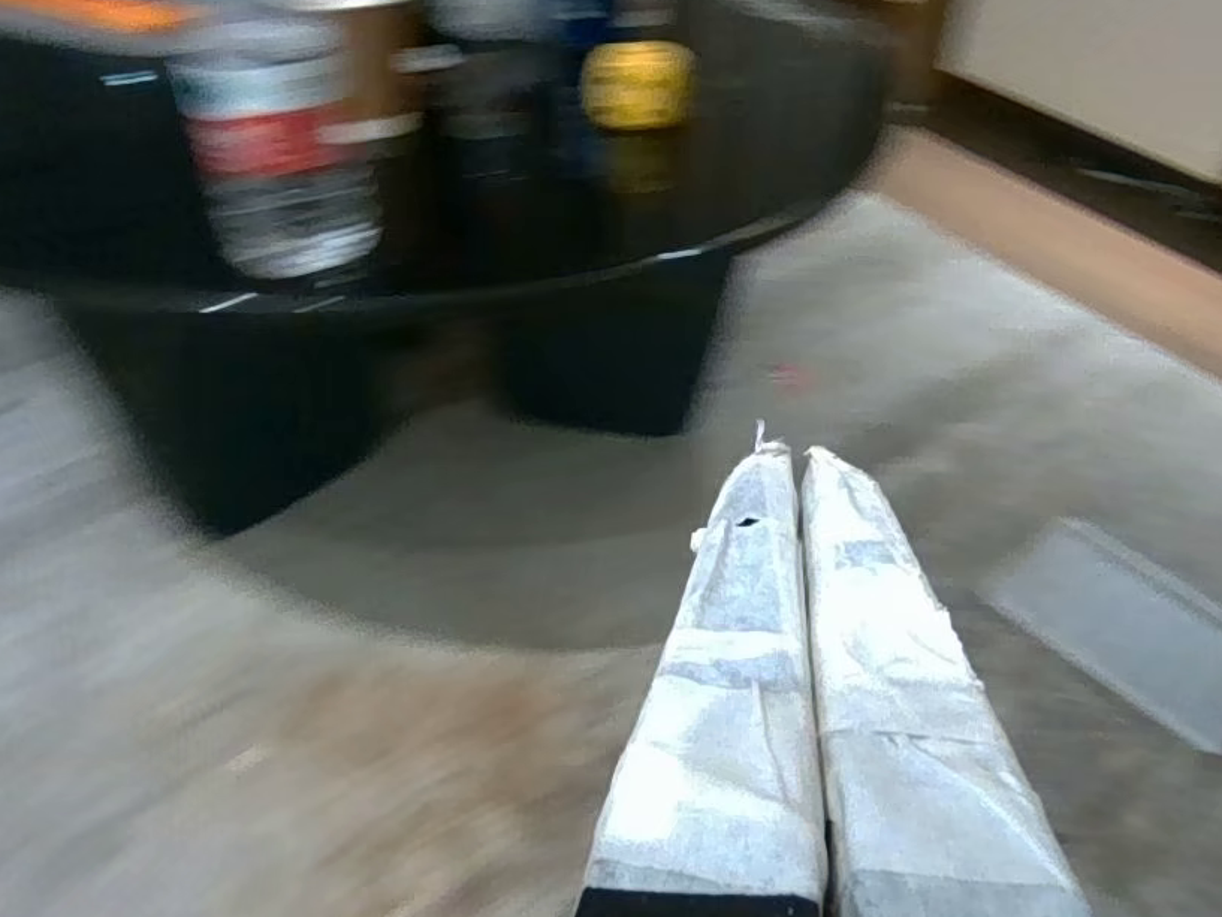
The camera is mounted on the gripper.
Q: I'm about to grab the yellow die @ x=637, y=72. How wide is it?
A: about 8.0 centimeters
Q: distance from camera to the yellow die @ x=637, y=72?
A: about 69.8 centimeters
